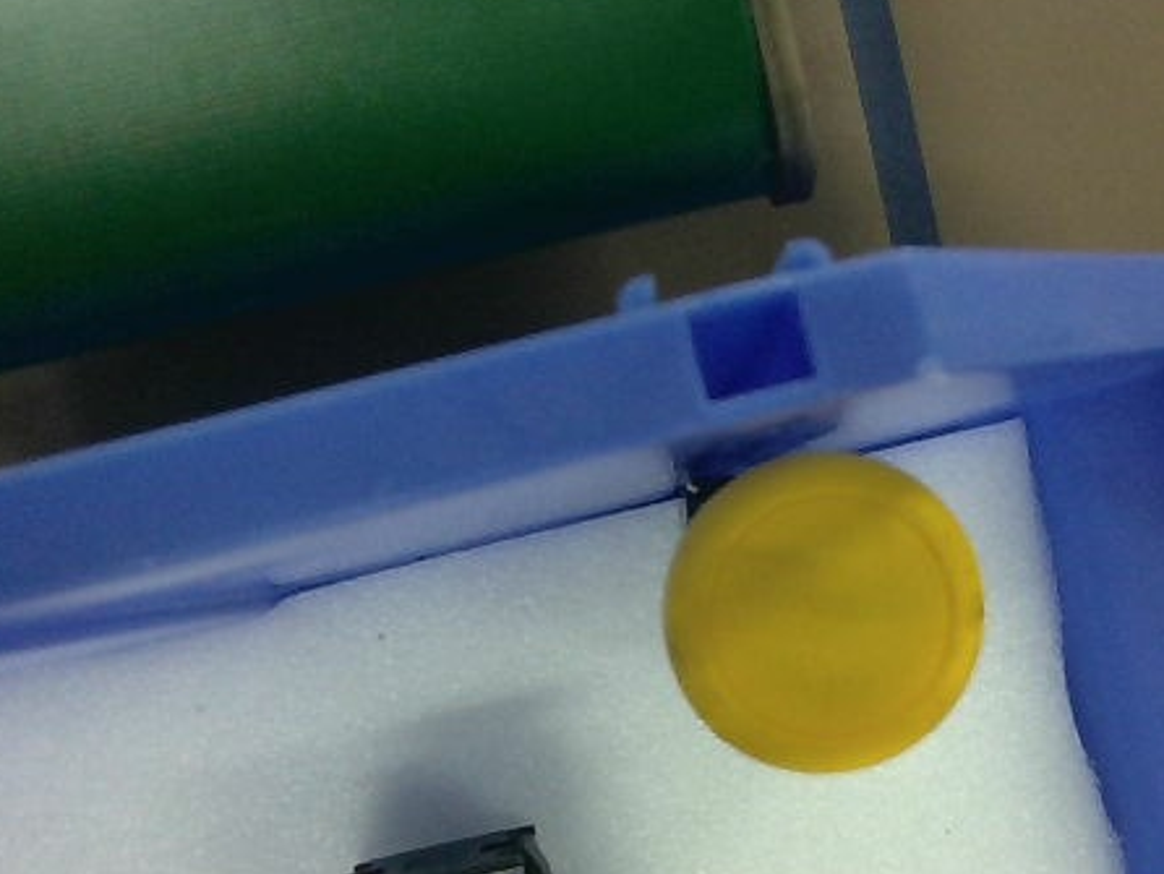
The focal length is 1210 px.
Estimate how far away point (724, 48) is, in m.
0.173
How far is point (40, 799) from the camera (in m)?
0.212
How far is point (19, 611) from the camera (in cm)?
10.6
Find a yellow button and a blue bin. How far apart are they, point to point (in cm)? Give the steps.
Yellow button: at (823, 596), depth ~ 14.9 cm
Blue bin: at (557, 444), depth ~ 10.7 cm
Difference in the image plane ~ 2.9 cm
Depth difference = 14.9 - 10.7 = 4.2 cm
Total distance = sqrt(difference in the image plane**2 + depth difference**2) = sqrt(2.9**2 + 4.2**2) = 5.1 cm
